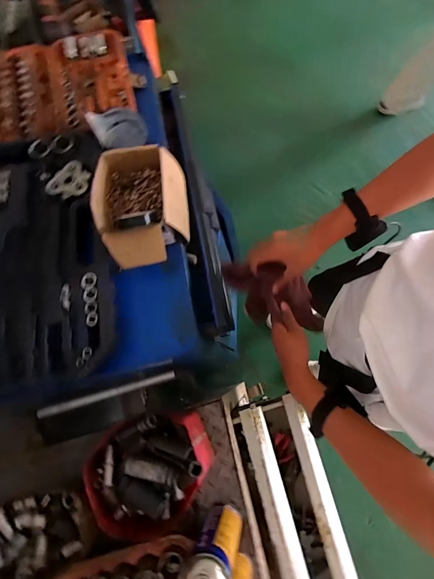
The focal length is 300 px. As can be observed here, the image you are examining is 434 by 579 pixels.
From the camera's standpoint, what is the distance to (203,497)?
2.010ft

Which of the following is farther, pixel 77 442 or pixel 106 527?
pixel 77 442

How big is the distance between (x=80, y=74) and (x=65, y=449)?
778mm

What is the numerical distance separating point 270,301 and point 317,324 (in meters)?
0.133

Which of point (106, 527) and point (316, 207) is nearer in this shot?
point (106, 527)

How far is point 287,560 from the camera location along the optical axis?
62.3 cm

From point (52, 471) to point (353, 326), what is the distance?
0.614 metres

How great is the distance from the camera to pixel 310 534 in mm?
711

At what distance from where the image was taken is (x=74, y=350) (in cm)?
51.7

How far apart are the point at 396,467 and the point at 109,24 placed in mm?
1649

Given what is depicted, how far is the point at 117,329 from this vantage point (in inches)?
20.58

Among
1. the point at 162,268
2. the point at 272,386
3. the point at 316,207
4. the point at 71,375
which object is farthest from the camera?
the point at 316,207

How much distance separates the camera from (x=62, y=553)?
0.583 m

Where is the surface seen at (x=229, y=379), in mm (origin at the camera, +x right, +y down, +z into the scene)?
(72, 382, 1365)

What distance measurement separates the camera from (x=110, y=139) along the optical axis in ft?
1.951

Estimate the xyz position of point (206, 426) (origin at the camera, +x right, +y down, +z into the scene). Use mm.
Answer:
(-12, 262, 625)

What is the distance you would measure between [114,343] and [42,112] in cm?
50.4

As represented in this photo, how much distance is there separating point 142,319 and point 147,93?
0.545 metres

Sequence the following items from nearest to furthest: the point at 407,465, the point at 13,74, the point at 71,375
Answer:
the point at 407,465 < the point at 71,375 < the point at 13,74

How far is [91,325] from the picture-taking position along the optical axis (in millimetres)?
515

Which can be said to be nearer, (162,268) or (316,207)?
(162,268)

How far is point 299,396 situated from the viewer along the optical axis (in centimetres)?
49.2

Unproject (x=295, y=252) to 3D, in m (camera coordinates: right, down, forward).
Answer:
(0.134, -0.064, 0.484)
